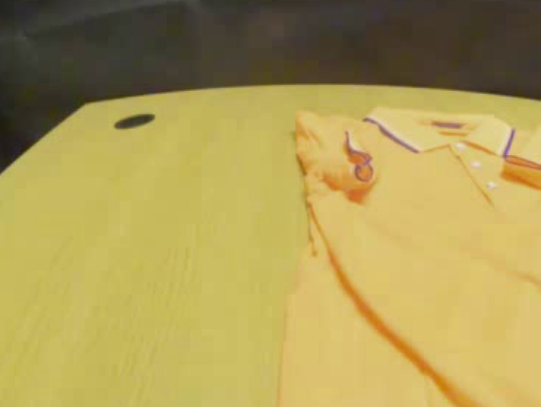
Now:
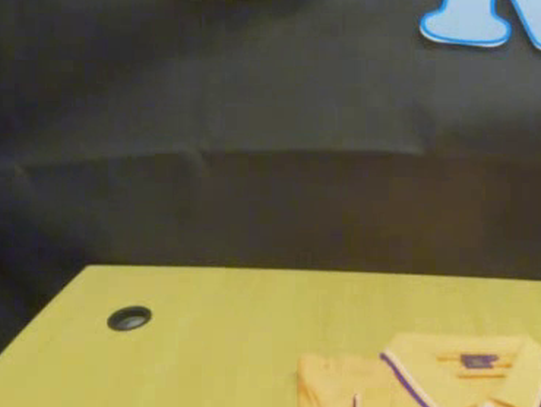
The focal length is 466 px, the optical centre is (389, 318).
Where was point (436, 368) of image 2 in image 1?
[413, 125]
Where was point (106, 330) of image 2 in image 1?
[110, 131]
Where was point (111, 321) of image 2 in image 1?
[116, 124]
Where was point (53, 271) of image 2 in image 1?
[49, 117]
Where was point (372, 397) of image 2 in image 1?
[361, 133]
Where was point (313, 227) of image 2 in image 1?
[296, 53]
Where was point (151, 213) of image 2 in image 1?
[149, 54]
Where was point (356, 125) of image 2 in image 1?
out of view
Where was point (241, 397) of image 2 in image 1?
[248, 149]
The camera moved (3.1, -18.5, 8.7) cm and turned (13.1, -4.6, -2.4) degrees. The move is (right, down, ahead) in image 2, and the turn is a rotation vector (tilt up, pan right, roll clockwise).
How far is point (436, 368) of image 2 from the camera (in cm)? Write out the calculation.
Same point in image 1: (413, 125)
Lens distortion: too large to triangulate
Depth ~ 46.9 cm
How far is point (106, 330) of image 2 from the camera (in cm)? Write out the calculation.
Same point in image 1: (110, 131)
Lens distortion: too large to triangulate
Depth ~ 49.4 cm
